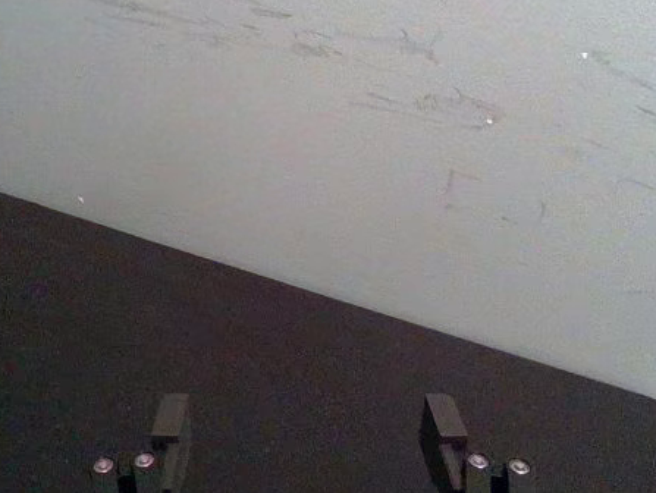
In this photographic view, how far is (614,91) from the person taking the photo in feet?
1.147

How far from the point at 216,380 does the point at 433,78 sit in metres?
0.222

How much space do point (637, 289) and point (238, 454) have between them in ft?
0.941

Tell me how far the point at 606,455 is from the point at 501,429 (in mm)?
68

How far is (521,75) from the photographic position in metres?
0.351

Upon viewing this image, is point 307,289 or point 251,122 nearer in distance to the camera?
point 251,122

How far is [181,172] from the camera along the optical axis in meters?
0.404

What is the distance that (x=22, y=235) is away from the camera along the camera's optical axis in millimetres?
380

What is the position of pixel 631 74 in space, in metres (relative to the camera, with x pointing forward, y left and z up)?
(0.344, -0.175, 0.100)

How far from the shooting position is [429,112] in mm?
366

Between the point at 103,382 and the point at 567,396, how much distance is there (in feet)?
0.974

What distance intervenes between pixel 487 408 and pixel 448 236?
0.113 m

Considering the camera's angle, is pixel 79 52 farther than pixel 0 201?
No

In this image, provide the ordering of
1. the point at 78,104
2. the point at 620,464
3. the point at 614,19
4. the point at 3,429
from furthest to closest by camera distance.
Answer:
the point at 78,104 → the point at 620,464 → the point at 614,19 → the point at 3,429

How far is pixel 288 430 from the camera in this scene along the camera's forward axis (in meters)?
0.310

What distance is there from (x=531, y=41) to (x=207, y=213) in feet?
0.783

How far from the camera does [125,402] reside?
0.291 m

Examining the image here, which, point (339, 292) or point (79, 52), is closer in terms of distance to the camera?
point (79, 52)

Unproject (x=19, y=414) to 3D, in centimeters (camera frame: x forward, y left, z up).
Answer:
(26.7, 14.8, -8.1)

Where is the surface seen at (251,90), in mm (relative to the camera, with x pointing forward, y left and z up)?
(373, 50, 103)

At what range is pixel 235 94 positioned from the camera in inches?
14.78

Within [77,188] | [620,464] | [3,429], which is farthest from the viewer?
[77,188]

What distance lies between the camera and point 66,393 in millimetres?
285
